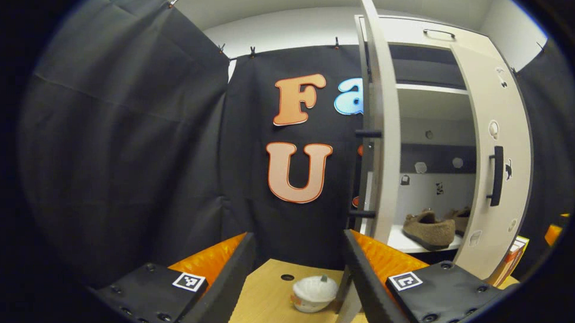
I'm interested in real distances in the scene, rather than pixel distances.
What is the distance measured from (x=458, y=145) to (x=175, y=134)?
115.3 centimetres

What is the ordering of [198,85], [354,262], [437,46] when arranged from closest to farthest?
[354,262] < [437,46] < [198,85]

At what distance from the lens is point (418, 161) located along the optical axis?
570mm

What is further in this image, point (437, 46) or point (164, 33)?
point (164, 33)

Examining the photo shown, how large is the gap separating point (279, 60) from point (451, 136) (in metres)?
1.016

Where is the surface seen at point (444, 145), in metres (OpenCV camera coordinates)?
(0.582, -0.056, 0.527)

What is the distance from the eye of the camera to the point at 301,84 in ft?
3.037

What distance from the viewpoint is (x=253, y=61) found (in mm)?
1044

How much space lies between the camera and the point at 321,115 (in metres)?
0.874

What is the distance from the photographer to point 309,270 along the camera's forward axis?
818 mm

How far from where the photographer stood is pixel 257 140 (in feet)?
3.260

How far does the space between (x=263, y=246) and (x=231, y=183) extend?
44.3cm

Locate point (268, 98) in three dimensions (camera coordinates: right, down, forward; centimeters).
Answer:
(-10.7, -39.3, 98.5)

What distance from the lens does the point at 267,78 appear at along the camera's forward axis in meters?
1.002

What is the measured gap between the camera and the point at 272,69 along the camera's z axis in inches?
39.42

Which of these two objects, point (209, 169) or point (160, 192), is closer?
point (160, 192)

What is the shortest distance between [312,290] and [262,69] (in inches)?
49.46

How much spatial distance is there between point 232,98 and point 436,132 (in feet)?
3.389

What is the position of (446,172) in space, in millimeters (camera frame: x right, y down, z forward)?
(590, 61, 524)

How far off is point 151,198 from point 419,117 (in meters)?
1.084

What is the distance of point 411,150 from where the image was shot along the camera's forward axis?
1.904 ft

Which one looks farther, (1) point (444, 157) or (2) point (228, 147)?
(2) point (228, 147)

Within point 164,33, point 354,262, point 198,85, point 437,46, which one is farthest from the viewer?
point 198,85
